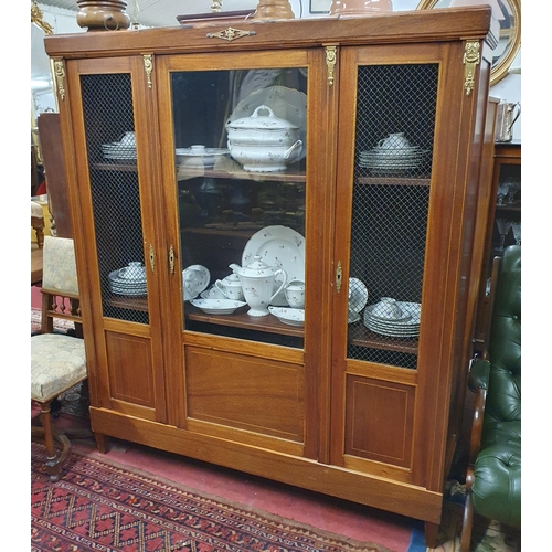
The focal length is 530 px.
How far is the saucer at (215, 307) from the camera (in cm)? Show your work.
Edges: (190, 302), (246, 303)
Real size ≈ 20.5 cm
Size in the image = √((246 − 190)² + (303 − 302)²) = 56 px
Distance = focal length × real size / size in the image = 530 × 20.5 / 56 = 194.0 cm
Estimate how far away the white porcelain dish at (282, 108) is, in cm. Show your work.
Edges: (290, 87), (290, 162)
Real size ≈ 23.3 cm
Size in the image = 162 − 87 = 75 px
Distance = focal length × real size / size in the image = 530 × 23.3 / 75 = 164.7 cm
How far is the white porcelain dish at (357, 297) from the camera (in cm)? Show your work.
Edges: (358, 278), (358, 313)
Real size ≈ 10.9 cm
Size in the image = 313 − 278 = 35 px
Distance = focal length × real size / size in the image = 530 × 10.9 / 35 = 165.1 cm
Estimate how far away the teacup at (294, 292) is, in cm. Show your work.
Edges: (294, 279), (294, 308)
Real size ≈ 9.8 cm
Size in the image = 308 − 279 = 29 px
Distance = focal length × real size / size in the image = 530 × 9.8 / 29 = 179.1 cm
